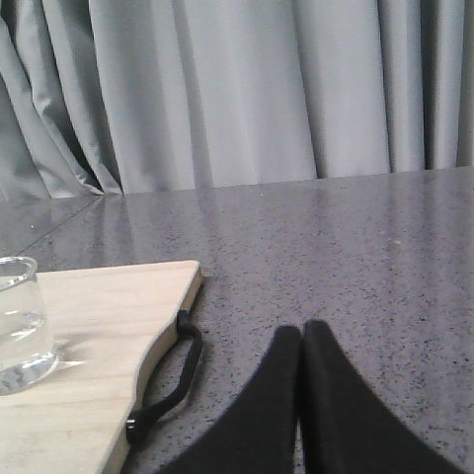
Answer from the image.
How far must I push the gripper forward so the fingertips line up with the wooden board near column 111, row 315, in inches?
About 7.5 in
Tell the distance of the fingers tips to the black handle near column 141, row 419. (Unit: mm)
About 157 mm
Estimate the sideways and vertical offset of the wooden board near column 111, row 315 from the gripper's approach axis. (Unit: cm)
Left by 13.0 cm, down by 10.1 cm
